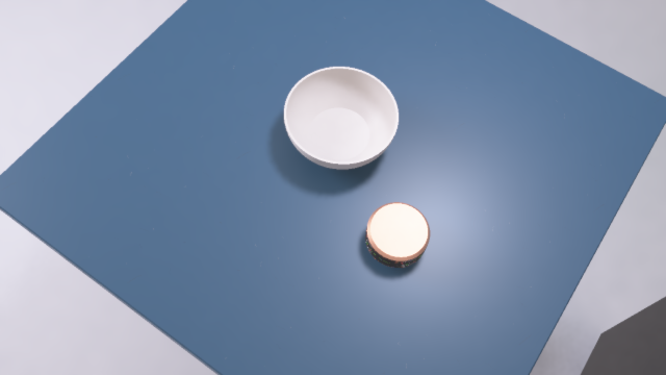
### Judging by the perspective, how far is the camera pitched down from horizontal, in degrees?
64 degrees

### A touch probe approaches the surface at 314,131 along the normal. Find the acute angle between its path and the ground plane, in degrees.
89 degrees

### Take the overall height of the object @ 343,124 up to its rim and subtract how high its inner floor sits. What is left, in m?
0.054 metres

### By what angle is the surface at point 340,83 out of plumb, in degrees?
30 degrees

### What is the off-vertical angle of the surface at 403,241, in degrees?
90 degrees

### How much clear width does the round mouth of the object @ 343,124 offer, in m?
0.156 metres

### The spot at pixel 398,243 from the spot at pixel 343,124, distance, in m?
0.215 metres

